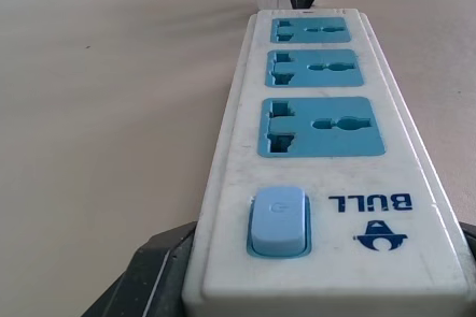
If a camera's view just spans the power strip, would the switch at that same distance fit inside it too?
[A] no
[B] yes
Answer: [B]
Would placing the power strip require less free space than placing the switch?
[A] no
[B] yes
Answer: [A]
